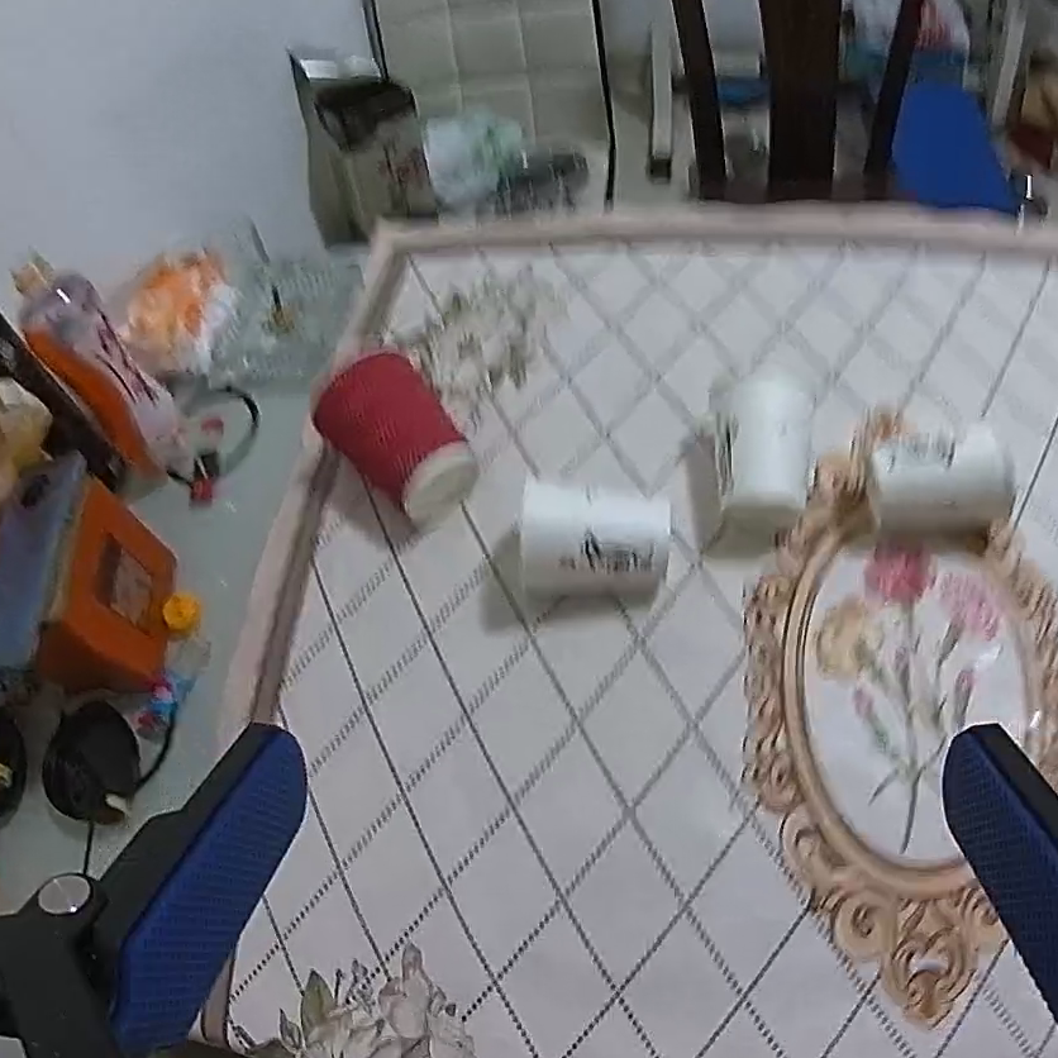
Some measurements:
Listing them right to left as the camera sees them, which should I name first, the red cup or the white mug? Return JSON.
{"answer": "the white mug"}
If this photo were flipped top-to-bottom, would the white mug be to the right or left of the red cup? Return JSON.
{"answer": "right"}
